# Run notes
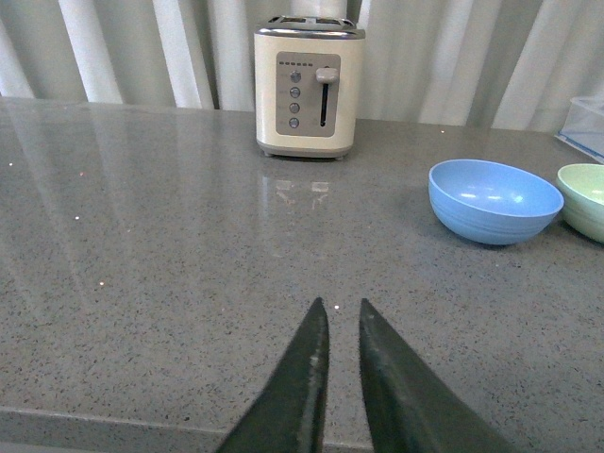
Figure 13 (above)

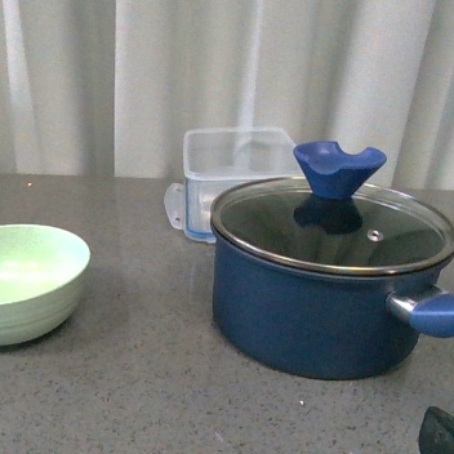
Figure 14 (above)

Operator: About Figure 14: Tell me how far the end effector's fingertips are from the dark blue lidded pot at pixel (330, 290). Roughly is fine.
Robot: Looks like 0.23 m.
